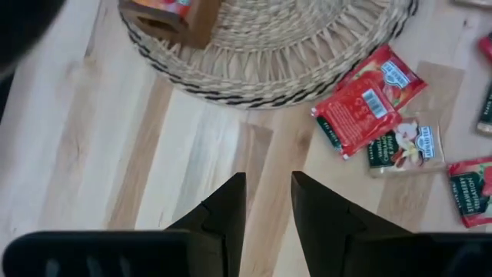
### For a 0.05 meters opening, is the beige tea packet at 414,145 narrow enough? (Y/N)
N

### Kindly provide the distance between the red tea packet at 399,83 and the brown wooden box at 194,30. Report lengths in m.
0.222 meters

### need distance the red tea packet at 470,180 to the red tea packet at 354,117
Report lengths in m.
0.133 meters

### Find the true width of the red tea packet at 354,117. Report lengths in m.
0.071 meters

